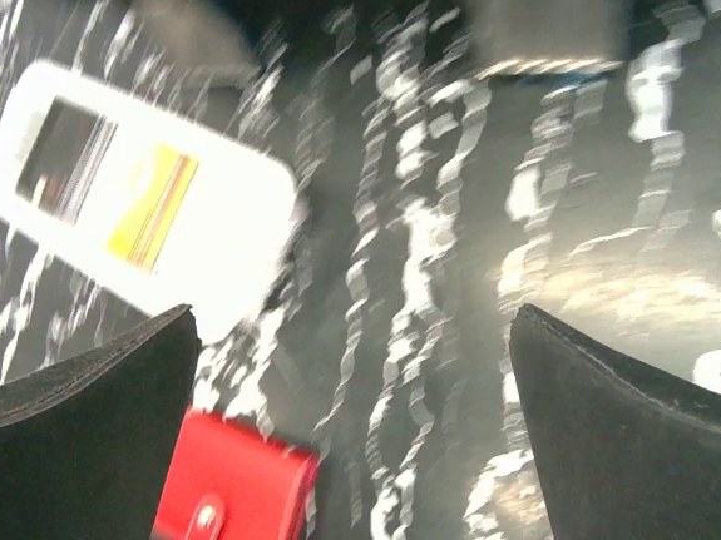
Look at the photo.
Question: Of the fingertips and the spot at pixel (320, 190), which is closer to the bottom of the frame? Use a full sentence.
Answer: The fingertips are closer to the bottom edge than the spot at pixel (320, 190).

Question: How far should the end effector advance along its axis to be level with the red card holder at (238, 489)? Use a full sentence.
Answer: The gripper's remaining advance to be level with the red card holder at (238, 489) is 1.3 cm.

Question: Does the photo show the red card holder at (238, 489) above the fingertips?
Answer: No.

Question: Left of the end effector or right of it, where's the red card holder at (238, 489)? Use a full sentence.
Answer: Compared with the jaws, the red card holder at (238, 489) is off to the left.

